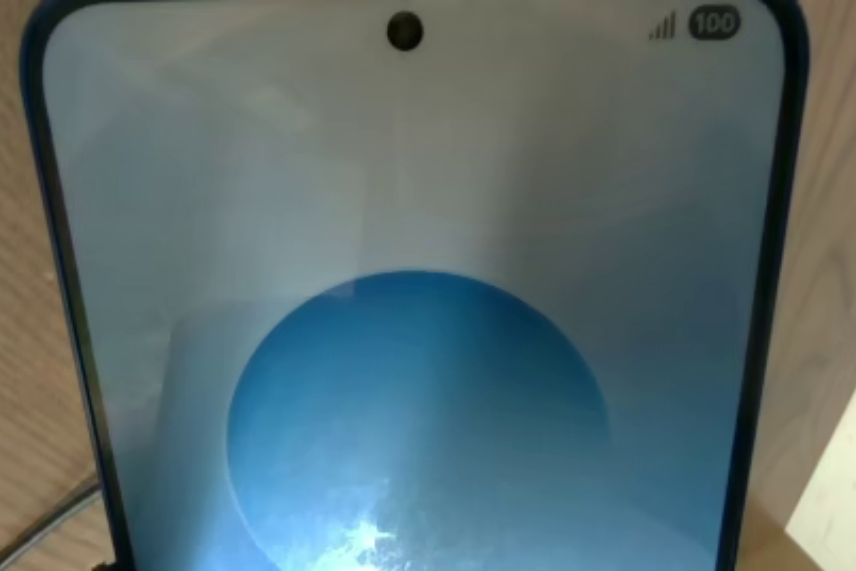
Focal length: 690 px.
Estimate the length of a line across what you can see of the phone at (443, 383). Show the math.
Physical span ≈ 7.5 cm
Opposite edges: (84, 383), (761, 383)
Span in pixels = 761 - 84 = 677 px
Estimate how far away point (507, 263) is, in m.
0.071
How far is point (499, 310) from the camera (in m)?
0.072
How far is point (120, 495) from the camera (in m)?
0.083
